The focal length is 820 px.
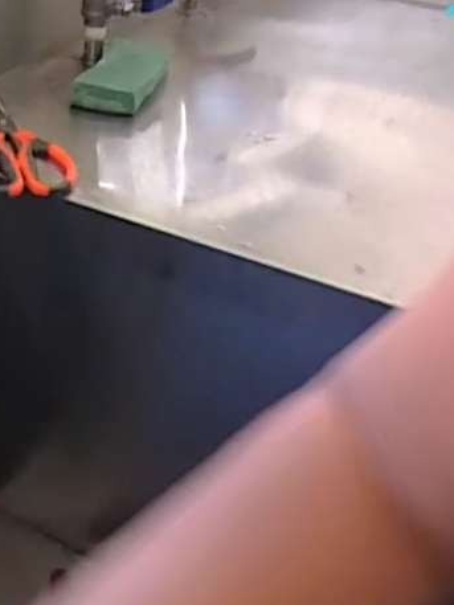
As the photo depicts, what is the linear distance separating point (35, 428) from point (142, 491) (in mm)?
126

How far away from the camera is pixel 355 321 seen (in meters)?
0.553

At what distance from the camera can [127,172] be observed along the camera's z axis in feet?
2.117

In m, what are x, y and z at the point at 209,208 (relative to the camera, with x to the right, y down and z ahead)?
(-0.013, -0.071, 0.615)

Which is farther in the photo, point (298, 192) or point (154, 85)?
point (154, 85)

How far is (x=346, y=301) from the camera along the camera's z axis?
1.824 ft

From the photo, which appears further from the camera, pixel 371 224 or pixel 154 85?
pixel 154 85

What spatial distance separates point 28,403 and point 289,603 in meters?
0.590

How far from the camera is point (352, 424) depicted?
31.7 centimetres

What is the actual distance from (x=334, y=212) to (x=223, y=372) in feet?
0.483

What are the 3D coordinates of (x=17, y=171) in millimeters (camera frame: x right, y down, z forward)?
(-160, -100, 607)

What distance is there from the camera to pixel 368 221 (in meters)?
0.625

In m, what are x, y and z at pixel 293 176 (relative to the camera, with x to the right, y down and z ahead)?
(0.054, -0.105, 0.682)

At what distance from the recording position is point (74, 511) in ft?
2.686

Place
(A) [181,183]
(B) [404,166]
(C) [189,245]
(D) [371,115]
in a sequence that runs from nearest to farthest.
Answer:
(C) [189,245] < (A) [181,183] < (B) [404,166] < (D) [371,115]

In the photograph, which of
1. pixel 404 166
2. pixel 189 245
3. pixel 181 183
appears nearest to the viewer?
pixel 189 245

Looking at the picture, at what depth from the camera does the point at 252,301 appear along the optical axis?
0.576 meters

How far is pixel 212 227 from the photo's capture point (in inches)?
23.39

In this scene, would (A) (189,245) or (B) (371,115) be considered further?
(B) (371,115)

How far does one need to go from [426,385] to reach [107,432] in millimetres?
609

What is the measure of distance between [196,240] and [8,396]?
356 mm

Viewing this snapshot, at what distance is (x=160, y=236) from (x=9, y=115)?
21.6 centimetres

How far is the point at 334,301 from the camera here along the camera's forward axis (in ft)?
1.828
